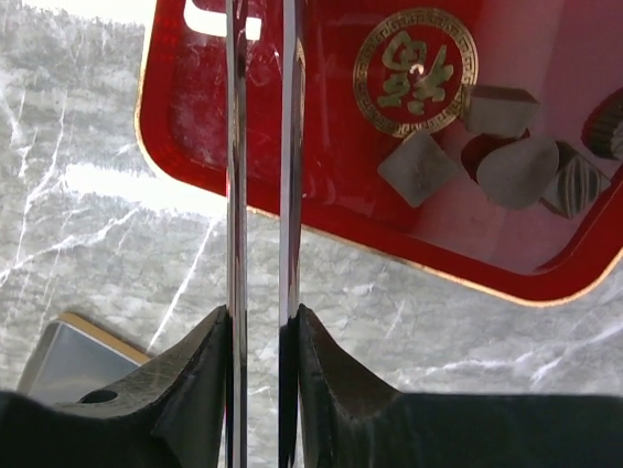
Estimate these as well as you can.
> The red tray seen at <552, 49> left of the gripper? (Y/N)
N.
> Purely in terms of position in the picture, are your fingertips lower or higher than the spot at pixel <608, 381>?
Higher.
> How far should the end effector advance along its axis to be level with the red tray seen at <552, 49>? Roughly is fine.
Roughly 11 cm.
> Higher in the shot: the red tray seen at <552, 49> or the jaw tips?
The red tray seen at <552, 49>.
